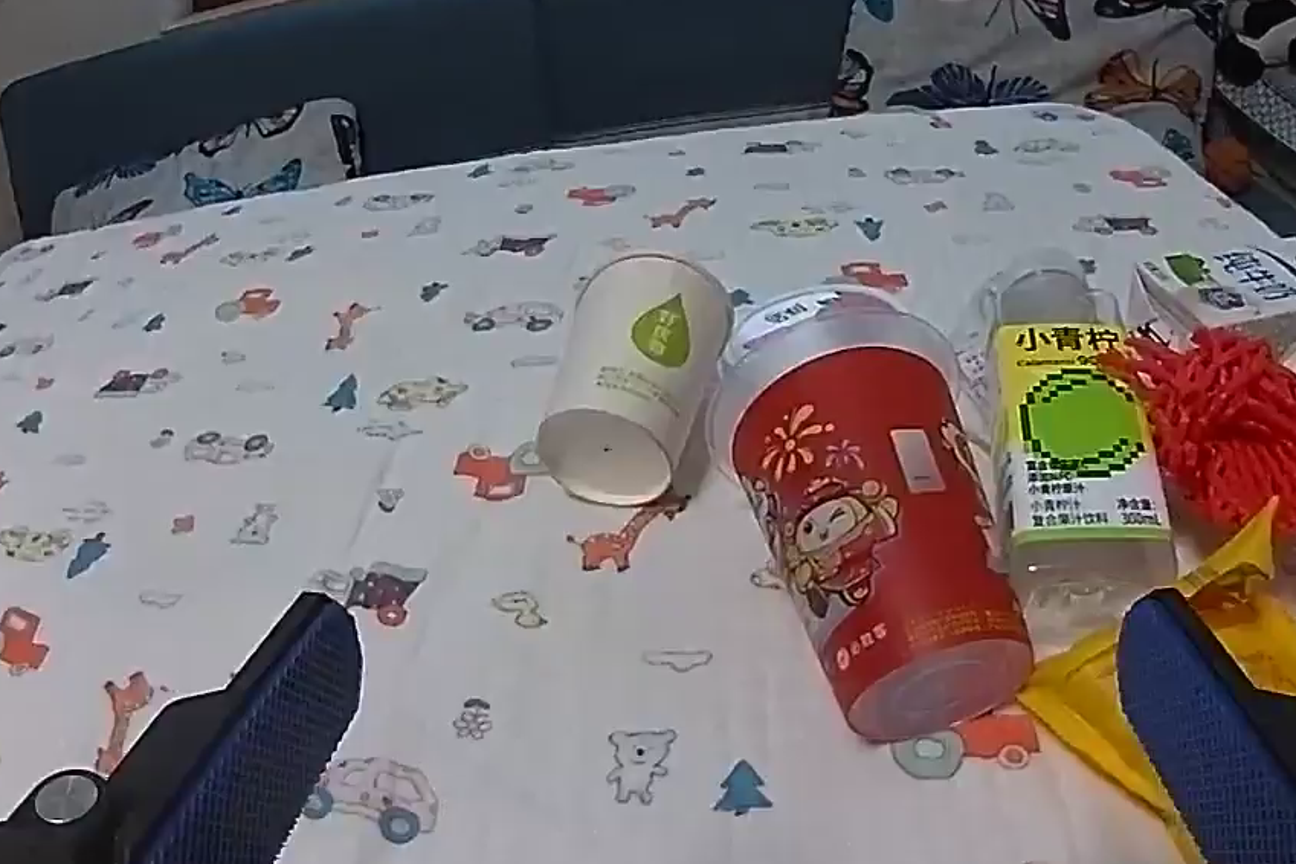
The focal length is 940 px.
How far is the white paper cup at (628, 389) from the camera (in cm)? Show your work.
Real size: about 10.2 cm
Edge pixels: (594, 501), (671, 256)
Size in pixels = sqrt((671 - 594)^2 + (501 - 256)^2) = 257 px
Distance from the camera = focal length * real size / size in pixels = 940 * 10.2 / 257 = 37.3 cm
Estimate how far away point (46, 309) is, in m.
0.559
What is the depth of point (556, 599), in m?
0.319
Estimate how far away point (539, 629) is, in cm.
30.7
